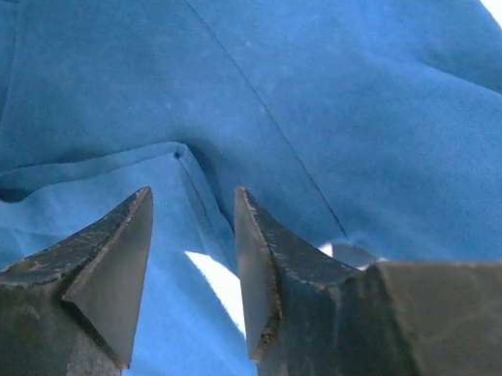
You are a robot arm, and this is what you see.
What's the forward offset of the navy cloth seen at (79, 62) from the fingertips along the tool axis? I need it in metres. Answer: Around 0.075 m forward.
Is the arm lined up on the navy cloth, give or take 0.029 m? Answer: No
